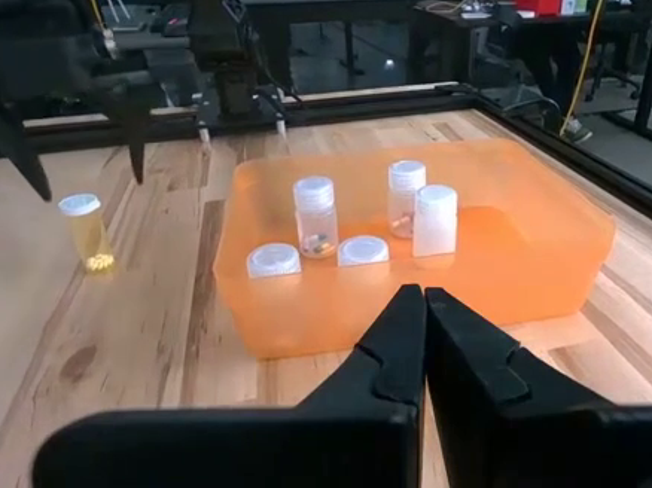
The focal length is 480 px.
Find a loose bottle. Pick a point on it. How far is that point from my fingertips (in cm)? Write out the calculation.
Where the fingertips would meet: pixel (428, 304), depth ≈ 10.9 cm
Loose bottle: pixel (82, 232), depth ≈ 38.4 cm
Ahead = object depth - fingertip depth = 38.4 - 10.9 = 27.5 cm
Right of the fingertips ≈ -25.1 cm
Down from the fingertips ≈ -1.0 cm
Straight-line distance = √(ahead² + right² + down²) = √(27.5² + (-25.1)² + (-1.0)²) = 37.2 cm
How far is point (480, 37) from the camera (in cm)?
277.2
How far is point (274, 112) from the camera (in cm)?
71.7
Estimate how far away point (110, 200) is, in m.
0.52
